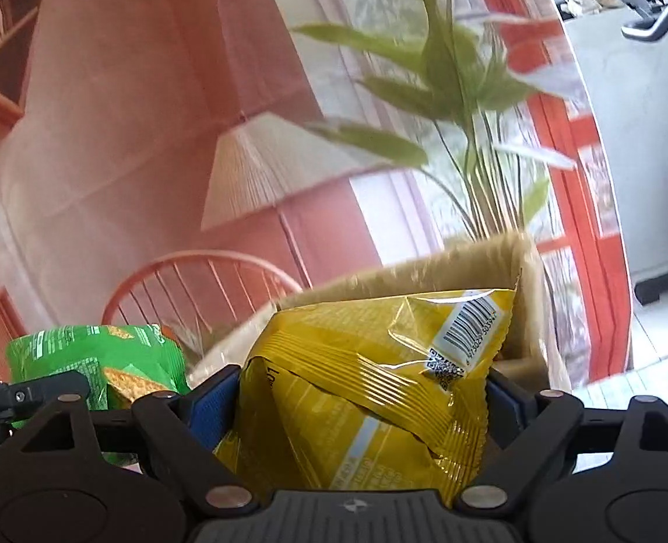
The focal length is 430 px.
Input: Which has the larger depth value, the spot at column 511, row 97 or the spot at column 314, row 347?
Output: spot at column 511, row 97
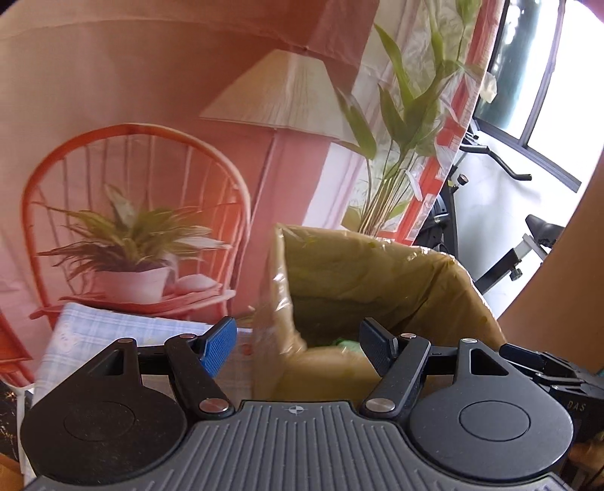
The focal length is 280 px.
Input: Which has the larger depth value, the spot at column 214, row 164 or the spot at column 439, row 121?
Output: spot at column 439, row 121
